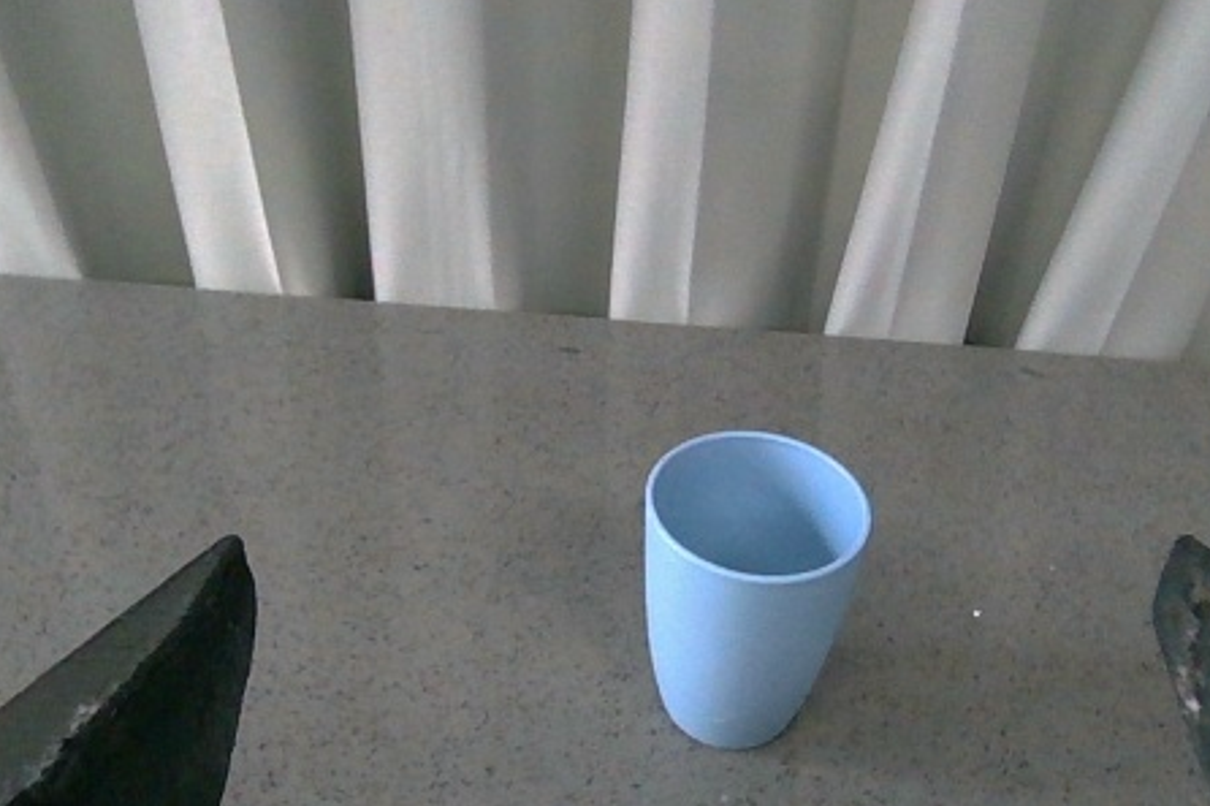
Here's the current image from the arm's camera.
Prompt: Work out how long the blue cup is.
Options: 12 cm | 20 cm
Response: 12 cm

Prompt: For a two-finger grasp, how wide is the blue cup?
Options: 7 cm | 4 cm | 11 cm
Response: 7 cm

